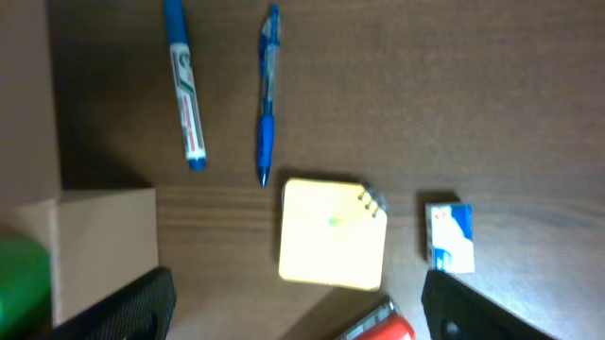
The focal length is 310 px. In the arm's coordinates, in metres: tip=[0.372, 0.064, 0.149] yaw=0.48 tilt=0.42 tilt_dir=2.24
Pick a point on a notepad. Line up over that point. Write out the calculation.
Notepad: at (335, 215)
Going straight down, the gripper lands at: (315, 210)
Offset right in the image ≈ 0.015 m
Offset up in the image ≈ -0.004 m
Image right, in the arm's axes = (cos(yaw), sin(yaw)) = (cos(0.48), sin(0.48)) = (0.887, 0.462)
Image up, in the arm's axes = (-sin(yaw), cos(yaw)) = (-0.462, 0.887)
Move = offset right × image right + offset up × image up = 0.015 × (0.887, 0.462) + (-0.004) × (-0.462, 0.887) = (0.015, 0.003) m
New position = tip + move = (0.372, 0.064) + (0.015, 0.003) = (0.387, 0.067) m
Length of the move = √(0.015² + 0.003²) = 0.015 m
Already lined up (within 0.02 m)? 0.015 < 0.02, so yes
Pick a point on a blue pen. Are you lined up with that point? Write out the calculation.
Blue pen: at (269, 34)
Going straight down, the gripper lands at: (315, 210)
Offset right in the image ≈ -0.038 m
Offset up in the image ≈ 0.139 m
Image right, in the arm's axes = (cos(yaw), sin(yaw)) = (cos(0.48), sin(0.48)) = (0.887, 0.462)
Image up, in the arm's axes = (-sin(yaw), cos(yaw)) = (-0.462, 0.887)
Move = offset right × image right + offset up × image up = -0.038 × (0.887, 0.462) + 0.139 × (-0.462, 0.887) = (-0.098, 0.106) m
New position = tip + move = (0.372, 0.064) + (-0.098, 0.106) = (0.274, 0.170) m
Length of the move = √((-0.098)² + 0.106²) = 0.144 m
Lined up (within 0.02 m)? 0.144 ≥ 0.02, so no
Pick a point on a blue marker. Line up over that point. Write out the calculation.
Blue marker: at (181, 80)
Going straight down, the gripper lands at: (315, 210)
Offset right in the image ≈ -0.108 m
Offset up in the image ≈ 0.102 m
Image right, in the arm's axes = (cos(yaw), sin(yaw)) = (cos(0.48), sin(0.48)) = (0.887, 0.462)
Image up, in the arm's axes = (-sin(yaw), cos(yaw)) = (-0.462, 0.887)
Move = offset right × image right + offset up × image up = -0.108 × (0.887, 0.462) + 0.102 × (-0.462, 0.887) = (-0.143, 0.041) m
New position = tip + move = (0.372, 0.064) + (-0.143, 0.041) = (0.229, 0.105) m
Length of the move = √((-0.143)² + 0.041²) = 0.149 m
Already lined up (within 0.02 m)? 0.149 ≥ 0.02, so no
